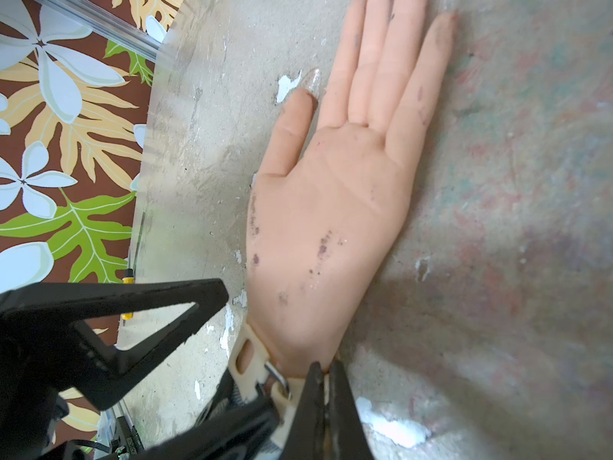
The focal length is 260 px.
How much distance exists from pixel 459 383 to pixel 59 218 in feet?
2.486

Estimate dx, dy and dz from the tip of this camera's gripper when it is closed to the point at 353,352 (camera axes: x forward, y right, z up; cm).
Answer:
(3.7, 1.8, -0.8)

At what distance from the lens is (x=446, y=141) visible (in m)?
0.108

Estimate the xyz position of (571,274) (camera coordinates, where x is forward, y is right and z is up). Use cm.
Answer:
(7.5, 8.3, -1.3)

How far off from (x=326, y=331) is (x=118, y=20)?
85.4 cm

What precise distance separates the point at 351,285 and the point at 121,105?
2.595 ft

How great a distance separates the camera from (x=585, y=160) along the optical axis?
75 millimetres

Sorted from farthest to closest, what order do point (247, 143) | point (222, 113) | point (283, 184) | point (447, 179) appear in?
point (222, 113)
point (247, 143)
point (283, 184)
point (447, 179)

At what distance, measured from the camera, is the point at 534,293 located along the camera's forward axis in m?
0.081

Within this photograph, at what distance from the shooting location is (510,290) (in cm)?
8.6

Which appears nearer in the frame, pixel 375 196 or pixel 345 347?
pixel 375 196

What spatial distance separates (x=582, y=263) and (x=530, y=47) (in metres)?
0.074

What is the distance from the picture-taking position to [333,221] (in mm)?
104

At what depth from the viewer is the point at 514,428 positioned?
0.081m

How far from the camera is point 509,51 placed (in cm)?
9.4

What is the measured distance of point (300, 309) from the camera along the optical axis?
103mm

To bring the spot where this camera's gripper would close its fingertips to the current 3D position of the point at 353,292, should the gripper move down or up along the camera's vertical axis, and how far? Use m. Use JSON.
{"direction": "up", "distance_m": 0.027}

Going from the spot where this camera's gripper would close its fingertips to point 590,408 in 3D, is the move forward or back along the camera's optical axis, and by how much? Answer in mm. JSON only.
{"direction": "back", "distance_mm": 26}

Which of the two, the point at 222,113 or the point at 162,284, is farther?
the point at 222,113

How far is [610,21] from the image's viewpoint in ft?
0.243

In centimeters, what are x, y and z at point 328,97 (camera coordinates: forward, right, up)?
(13.5, 1.2, 6.5)

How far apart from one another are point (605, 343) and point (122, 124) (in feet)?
2.759

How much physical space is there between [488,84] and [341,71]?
0.068 metres

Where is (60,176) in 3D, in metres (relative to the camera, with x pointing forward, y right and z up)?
(0.583, -0.520, 0.106)

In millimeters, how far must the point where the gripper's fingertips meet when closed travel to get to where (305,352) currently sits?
12

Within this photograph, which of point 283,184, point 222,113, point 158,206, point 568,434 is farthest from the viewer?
point 158,206

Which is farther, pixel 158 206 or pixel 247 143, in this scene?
pixel 158 206
